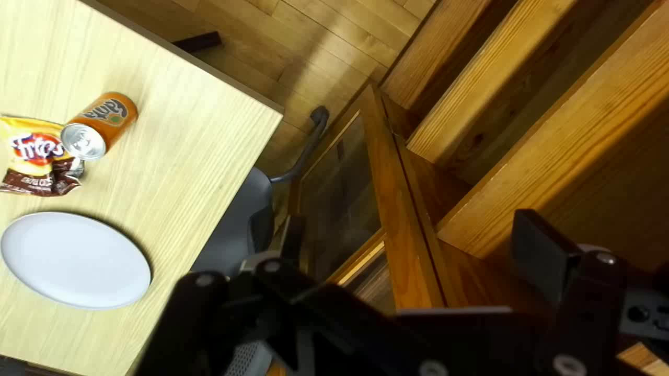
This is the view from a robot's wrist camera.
Ignore everything else; how wide is the can seen at column 91, row 132?
(A) 57 mm
(B) 104 mm
(C) 189 mm
Answer: (A)
Give the depth of the can seen at column 91, row 132 relative to the camera.
(A) 303 mm
(B) 186 mm
(C) 114 mm
(D) 494 mm
Answer: (D)
The can seen at column 91, row 132, length end to end?
(A) 112 mm
(B) 29 mm
(C) 57 mm
Answer: (A)
